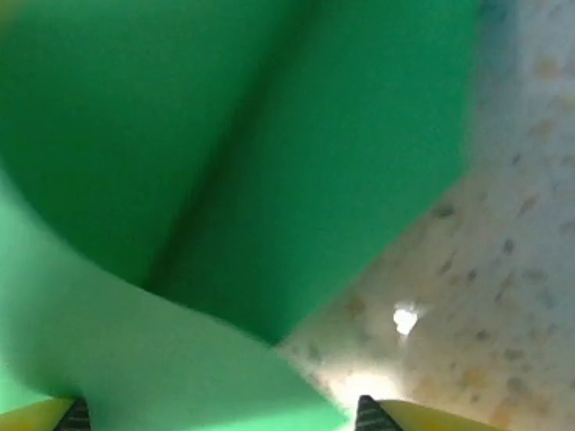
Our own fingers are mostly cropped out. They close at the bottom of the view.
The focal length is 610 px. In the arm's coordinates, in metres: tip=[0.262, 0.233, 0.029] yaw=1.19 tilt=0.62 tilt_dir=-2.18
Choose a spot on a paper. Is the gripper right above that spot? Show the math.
Paper: at (244, 131)
Spot straight below the gripper: (283, 370)
Error right in the image ~ -0.008 m
Error up in the image ~ 0.042 m
Image right, in the arm's axes = (cos(yaw), sin(yaw)) = (cos(1.19), sin(1.19)) = (0.372, 0.928)
Image up, in the arm's axes = (-sin(yaw), cos(yaw)) = (-0.928, 0.372)
Move = error right * image right + error up * image up = -0.008 * (0.372, 0.928) + 0.042 * (-0.928, 0.372) = (-0.042, 0.008) m
Goal = tip + move = (0.262, 0.233) + (-0.042, 0.008) = (0.220, 0.241) m
Length of the move = sqrt((-0.042)**2 + 0.008**2) = 0.043 m
Lined up (within 0.02 m)? 0.043 >= 0.02, so no
